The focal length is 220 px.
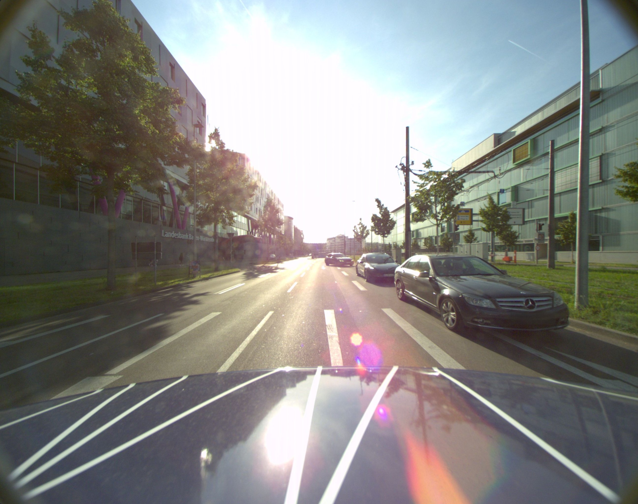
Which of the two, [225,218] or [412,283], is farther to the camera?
[225,218]

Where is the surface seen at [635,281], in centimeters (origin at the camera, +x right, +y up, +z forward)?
(1465, -128, 1042)

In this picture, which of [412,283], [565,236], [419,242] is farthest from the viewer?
[419,242]

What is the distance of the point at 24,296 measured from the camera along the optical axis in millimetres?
9022

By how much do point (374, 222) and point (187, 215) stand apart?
27602mm

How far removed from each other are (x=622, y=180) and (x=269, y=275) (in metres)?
20.5

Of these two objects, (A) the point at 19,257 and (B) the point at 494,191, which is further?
(B) the point at 494,191

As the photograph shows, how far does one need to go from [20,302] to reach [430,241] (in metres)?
85.2

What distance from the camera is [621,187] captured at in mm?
11343

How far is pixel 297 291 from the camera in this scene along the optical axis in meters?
9.73

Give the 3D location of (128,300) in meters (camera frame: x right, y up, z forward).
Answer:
(-7.30, -1.73, 8.52)

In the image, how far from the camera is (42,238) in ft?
52.2

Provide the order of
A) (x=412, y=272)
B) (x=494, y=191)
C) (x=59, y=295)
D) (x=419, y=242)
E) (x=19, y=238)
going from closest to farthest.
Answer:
(x=412, y=272), (x=59, y=295), (x=19, y=238), (x=494, y=191), (x=419, y=242)

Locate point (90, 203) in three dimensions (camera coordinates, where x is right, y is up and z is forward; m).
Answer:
(-21.40, 4.74, 20.92)

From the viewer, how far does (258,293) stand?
376 inches

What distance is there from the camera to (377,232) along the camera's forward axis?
2105 centimetres

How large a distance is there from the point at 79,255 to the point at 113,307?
1668 cm

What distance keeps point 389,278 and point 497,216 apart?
56.8 ft

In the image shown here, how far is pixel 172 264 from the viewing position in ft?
94.6

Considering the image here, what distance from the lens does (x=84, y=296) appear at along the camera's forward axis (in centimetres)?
909

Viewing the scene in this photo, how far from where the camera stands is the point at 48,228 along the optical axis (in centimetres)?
1632

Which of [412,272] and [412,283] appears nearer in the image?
[412,283]

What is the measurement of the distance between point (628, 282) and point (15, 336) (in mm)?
21715
